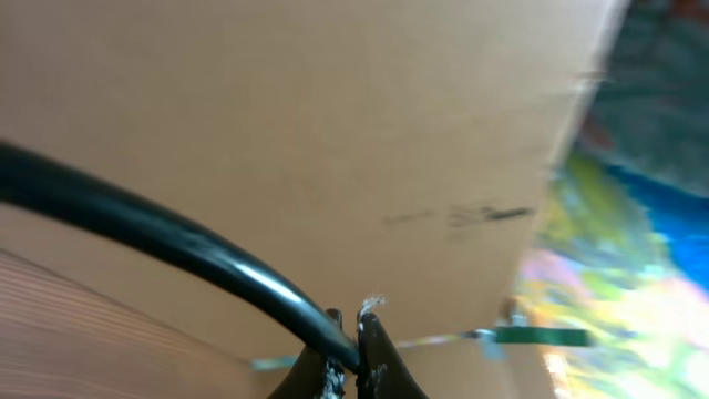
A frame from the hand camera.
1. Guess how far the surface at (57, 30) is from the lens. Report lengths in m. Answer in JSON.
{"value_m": 0.272}
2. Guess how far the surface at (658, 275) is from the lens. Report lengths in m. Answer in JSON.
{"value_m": 1.073}
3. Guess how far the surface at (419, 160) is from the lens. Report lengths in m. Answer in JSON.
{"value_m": 0.442}
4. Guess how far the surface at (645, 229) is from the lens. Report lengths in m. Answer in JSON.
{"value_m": 1.156}
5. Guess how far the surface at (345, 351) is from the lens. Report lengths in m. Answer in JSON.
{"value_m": 0.071}
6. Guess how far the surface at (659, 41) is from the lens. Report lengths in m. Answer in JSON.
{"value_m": 1.612}
